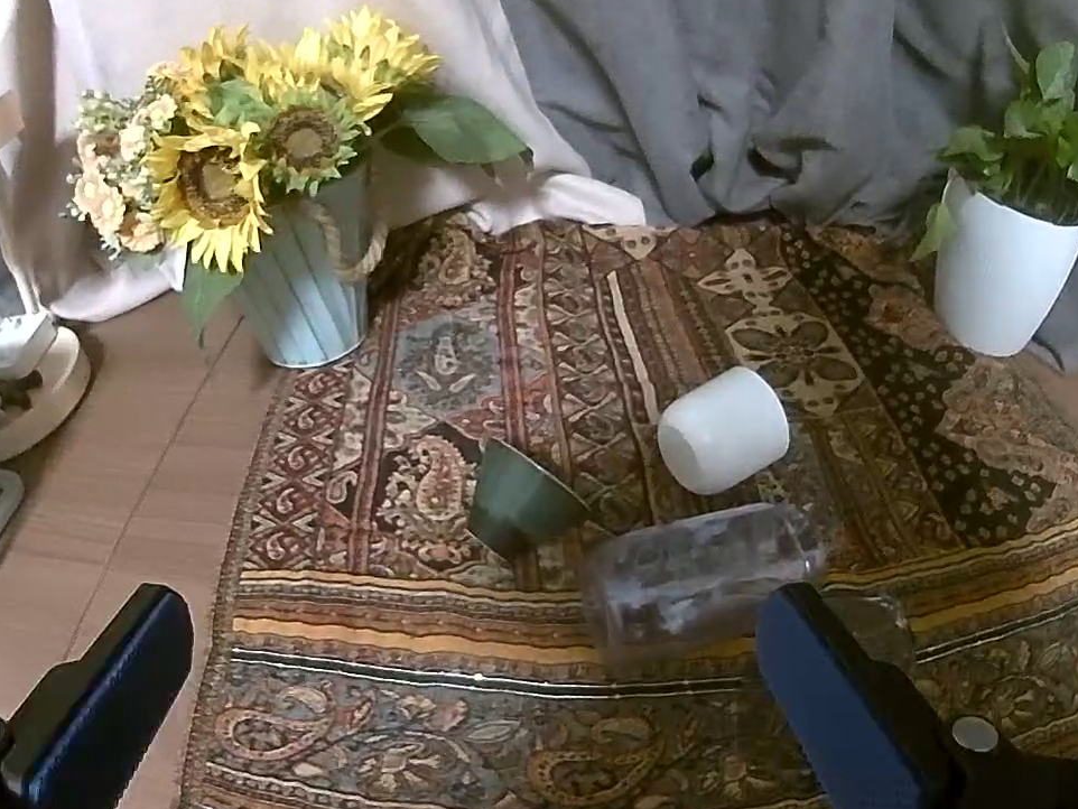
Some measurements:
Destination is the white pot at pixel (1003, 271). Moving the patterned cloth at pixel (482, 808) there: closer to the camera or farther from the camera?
farther
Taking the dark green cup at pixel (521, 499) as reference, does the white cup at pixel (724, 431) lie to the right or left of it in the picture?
right
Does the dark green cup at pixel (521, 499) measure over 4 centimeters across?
Yes
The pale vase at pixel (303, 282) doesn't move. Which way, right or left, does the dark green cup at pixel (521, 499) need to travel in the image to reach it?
left
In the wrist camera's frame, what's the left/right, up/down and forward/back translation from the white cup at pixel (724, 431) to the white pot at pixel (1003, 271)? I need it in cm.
right: 28, up: 12 and forward: 4
